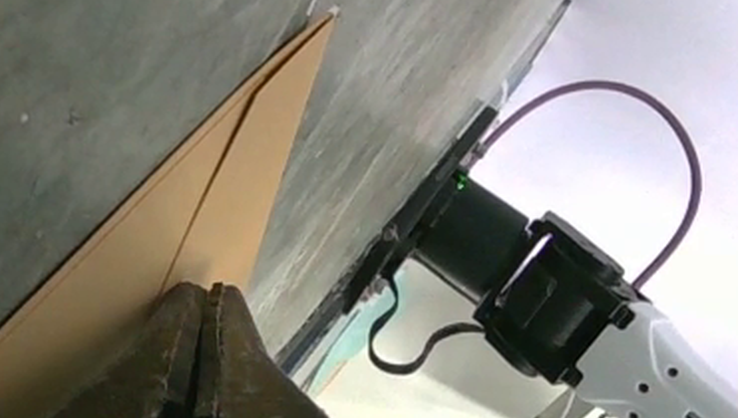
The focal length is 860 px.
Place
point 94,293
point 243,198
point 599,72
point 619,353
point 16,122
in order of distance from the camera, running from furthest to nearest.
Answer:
point 599,72
point 619,353
point 243,198
point 94,293
point 16,122

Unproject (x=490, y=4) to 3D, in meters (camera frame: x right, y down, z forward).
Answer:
(0.039, -0.068, 0.293)

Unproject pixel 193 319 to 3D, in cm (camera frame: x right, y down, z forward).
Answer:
(-2.5, 1.6, 12.0)

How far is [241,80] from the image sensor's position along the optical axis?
0.110m

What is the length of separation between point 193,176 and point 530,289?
1.536 feet

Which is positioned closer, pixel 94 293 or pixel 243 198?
pixel 94 293

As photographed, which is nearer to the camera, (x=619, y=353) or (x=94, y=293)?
(x=94, y=293)

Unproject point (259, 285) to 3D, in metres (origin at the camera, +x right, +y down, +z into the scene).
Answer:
(-0.030, 0.021, 0.234)

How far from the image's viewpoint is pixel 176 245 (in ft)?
0.421

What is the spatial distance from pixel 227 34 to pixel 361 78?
0.085 metres

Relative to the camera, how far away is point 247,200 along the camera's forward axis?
15.0cm

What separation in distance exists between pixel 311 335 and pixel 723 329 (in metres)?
0.543

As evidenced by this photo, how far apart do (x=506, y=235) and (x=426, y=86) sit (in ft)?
1.026

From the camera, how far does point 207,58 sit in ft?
0.310

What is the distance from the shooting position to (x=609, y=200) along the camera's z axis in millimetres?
873

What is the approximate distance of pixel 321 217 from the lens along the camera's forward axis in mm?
253

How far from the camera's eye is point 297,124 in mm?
146

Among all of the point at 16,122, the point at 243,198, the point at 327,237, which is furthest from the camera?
the point at 327,237

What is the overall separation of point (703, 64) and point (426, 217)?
0.337 metres

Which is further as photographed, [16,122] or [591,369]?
[591,369]

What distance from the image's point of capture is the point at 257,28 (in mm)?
103

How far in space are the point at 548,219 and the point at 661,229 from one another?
0.327 meters

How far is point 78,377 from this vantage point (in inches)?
4.96
